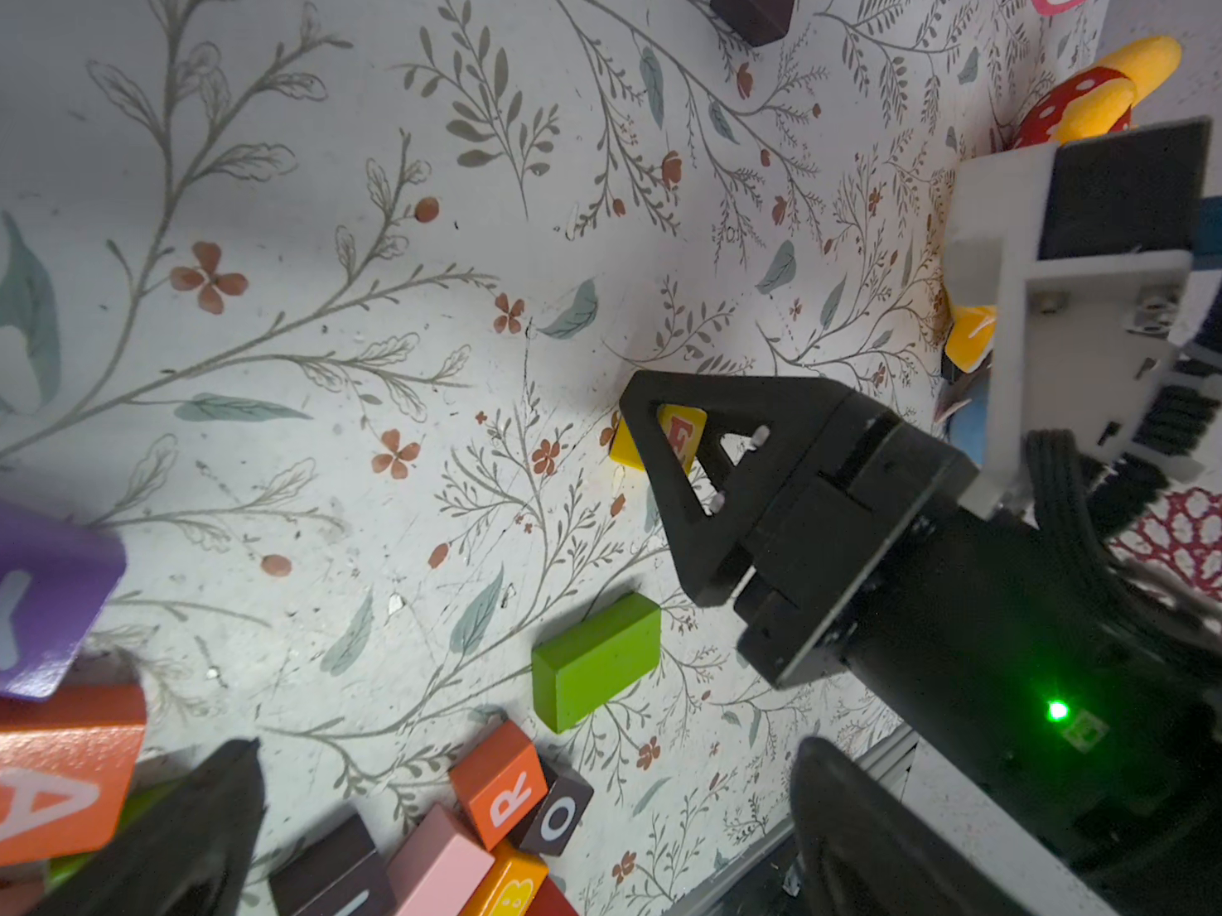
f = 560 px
Seen from the camera, the green block seen at (604, 655) lies at a depth of 22 centimetres.
The span of the green block seen at (604, 655) along its longest direction is 6 centimetres.
The cube seen at (327, 886) appears at a camera distance of 16 centimetres.
Measured across, the green block seen at (604, 655) comes to 3 centimetres.
Measured point to point, the cube seen at (327, 886) and the green block seen at (604, 655) are 11 centimetres apart.
